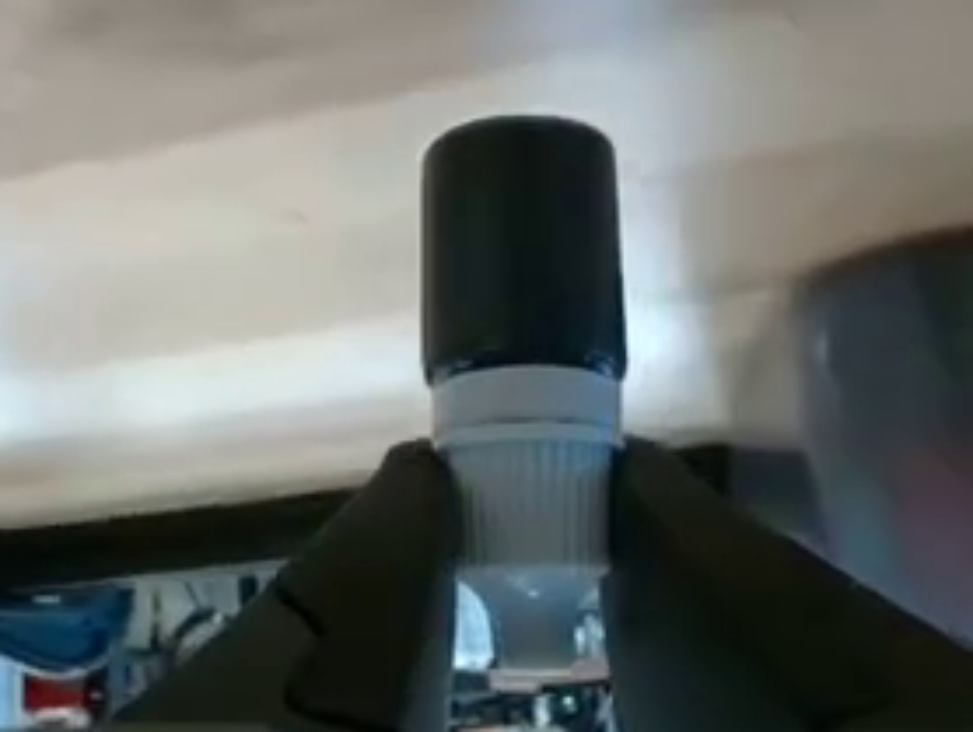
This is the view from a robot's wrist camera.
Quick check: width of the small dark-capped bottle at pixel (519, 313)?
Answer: 1.6 centimetres
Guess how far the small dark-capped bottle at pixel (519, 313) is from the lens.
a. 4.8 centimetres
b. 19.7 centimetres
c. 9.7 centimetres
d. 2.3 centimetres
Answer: c. 9.7 centimetres
